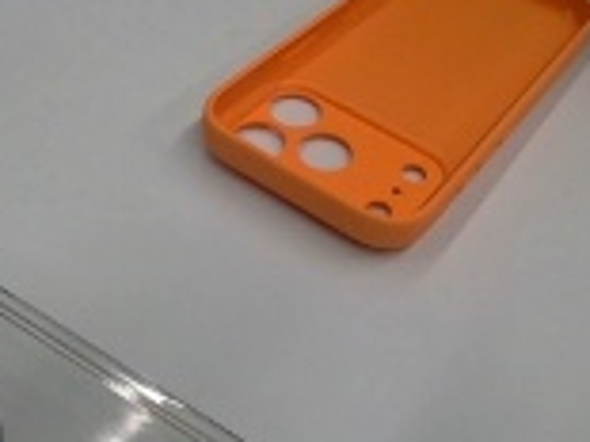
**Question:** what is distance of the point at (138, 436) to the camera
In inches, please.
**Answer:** The estimated depth of the point at (138, 436) from the camera is 7.5 in.

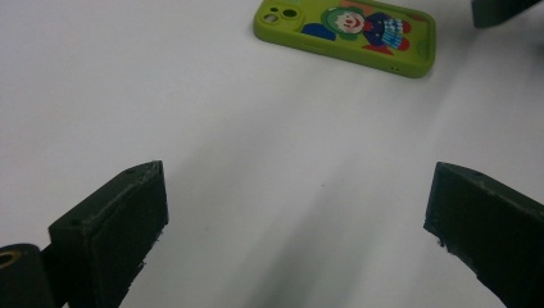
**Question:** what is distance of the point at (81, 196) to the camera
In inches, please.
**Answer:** The estimated depth of the point at (81, 196) from the camera is 6.4 in.

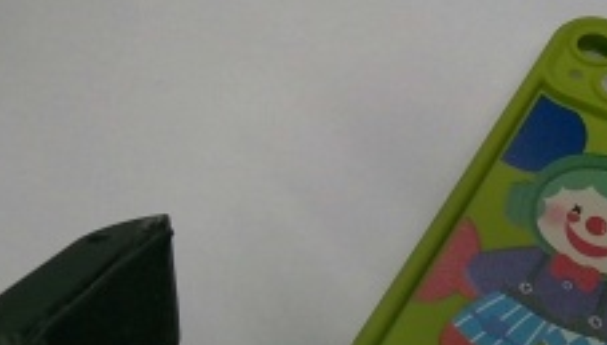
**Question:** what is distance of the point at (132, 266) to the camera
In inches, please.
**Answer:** The estimated depth of the point at (132, 266) from the camera is 3.1 in.

